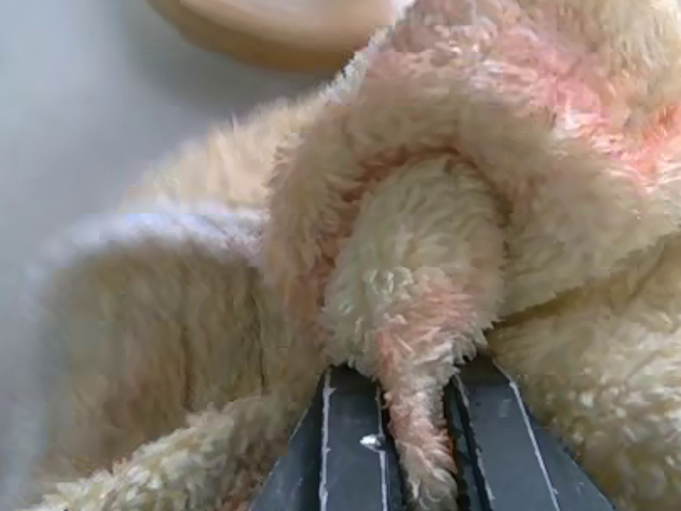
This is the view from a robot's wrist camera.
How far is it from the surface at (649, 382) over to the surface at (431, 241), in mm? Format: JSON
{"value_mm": 30}

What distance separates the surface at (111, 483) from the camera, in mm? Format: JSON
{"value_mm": 84}

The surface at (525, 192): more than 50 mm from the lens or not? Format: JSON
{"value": true}

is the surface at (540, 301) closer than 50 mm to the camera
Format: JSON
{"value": false}

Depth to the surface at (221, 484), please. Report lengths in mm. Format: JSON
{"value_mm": 85}

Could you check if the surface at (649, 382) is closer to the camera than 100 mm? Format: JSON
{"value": true}

